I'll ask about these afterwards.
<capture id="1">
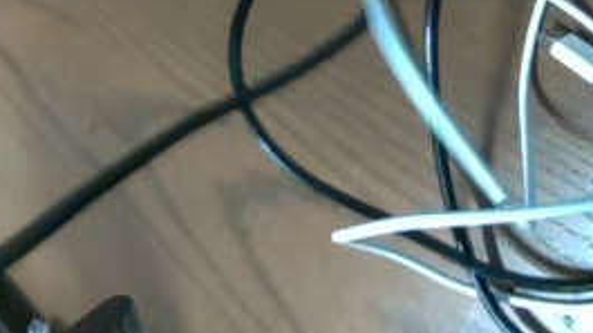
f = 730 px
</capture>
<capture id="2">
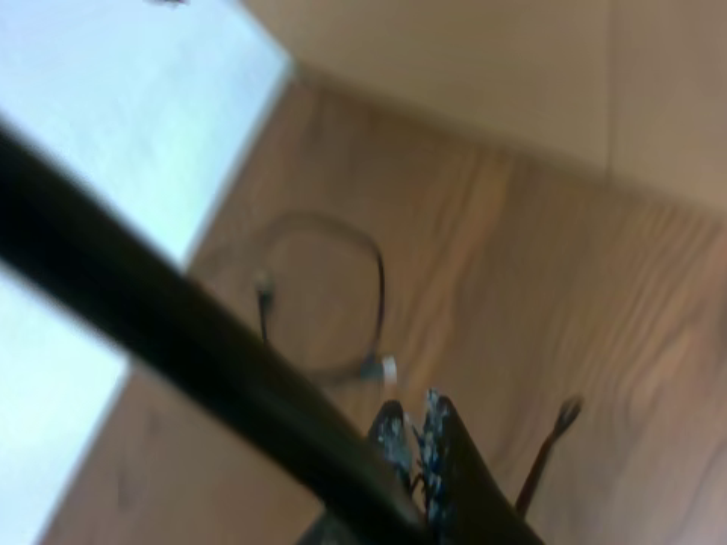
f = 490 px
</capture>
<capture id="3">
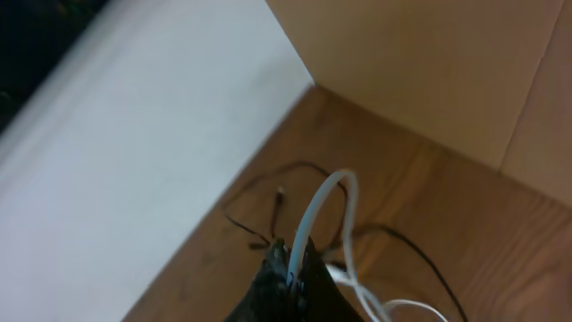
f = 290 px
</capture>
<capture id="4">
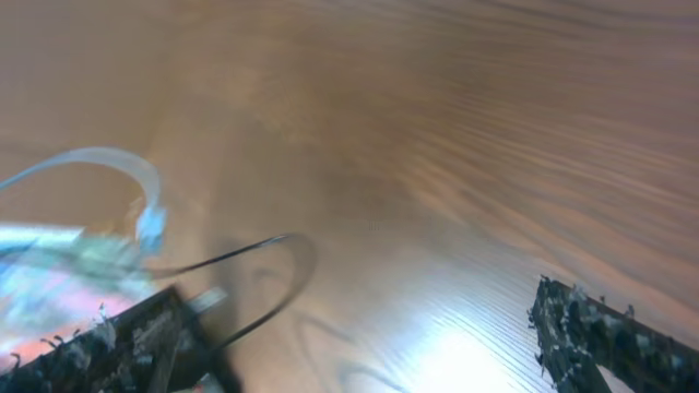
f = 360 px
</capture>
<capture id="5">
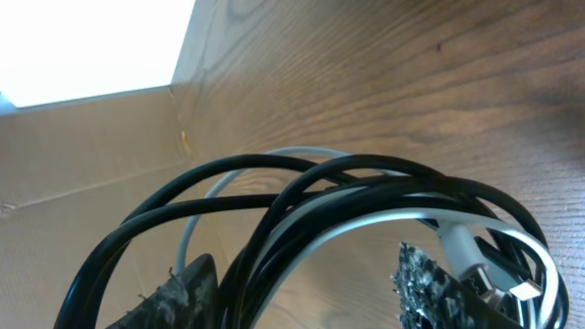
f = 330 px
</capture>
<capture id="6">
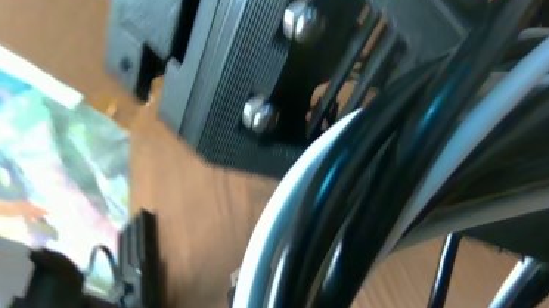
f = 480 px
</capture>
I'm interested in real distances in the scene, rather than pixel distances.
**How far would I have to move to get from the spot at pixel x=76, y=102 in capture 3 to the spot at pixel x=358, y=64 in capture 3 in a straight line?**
~42.8 cm

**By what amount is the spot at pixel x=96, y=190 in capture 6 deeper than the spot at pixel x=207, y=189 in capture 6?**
Estimated 47.2 cm.

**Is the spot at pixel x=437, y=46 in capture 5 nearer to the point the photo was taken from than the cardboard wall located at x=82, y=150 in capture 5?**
yep

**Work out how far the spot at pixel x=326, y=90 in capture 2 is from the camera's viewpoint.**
The depth is 61.1 cm.

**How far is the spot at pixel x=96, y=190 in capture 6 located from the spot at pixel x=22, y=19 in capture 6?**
39.0 cm or so.

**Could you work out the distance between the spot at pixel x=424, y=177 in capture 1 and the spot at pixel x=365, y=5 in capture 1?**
Roughly 6.9 cm in a straight line.

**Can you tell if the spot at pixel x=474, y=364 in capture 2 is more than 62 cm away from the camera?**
nope

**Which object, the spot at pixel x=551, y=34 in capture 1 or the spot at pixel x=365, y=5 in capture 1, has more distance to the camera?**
The spot at pixel x=365, y=5 in capture 1 is farther.

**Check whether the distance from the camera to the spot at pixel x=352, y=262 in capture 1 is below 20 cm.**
nope

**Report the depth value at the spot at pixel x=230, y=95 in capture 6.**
9.5 cm from the camera.

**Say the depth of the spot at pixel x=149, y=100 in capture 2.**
The camera is 52.0 cm from the spot at pixel x=149, y=100 in capture 2.

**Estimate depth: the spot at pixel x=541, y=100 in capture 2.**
37.1 cm from the camera.

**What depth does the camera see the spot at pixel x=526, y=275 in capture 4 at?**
Looks like 30.4 cm.

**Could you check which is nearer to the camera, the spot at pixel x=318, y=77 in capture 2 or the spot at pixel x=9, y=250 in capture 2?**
Pretty sure it's the spot at pixel x=9, y=250 in capture 2.

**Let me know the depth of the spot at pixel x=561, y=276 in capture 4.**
Maybe 28.7 cm.

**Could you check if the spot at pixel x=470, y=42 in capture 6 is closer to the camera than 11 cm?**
yep

